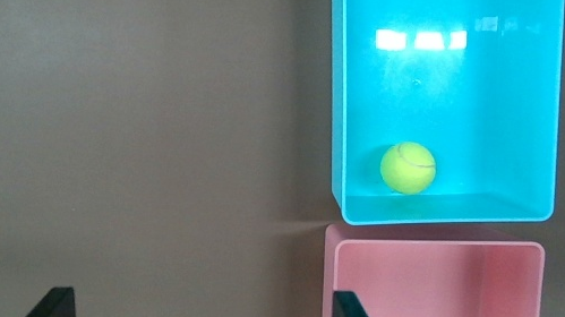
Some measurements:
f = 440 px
I'm curious how wide the tennis ball at column 408, row 162 is. (in cm)
around 6.3 cm
Please compute the straight-line distance between the blue bin at column 448, row 15 and the pink bin at column 451, row 291. (in cm)
around 37.7 cm
Estimate how far from the lens the blue bin at column 448, row 15 is. (in cm)
around 57.3 cm
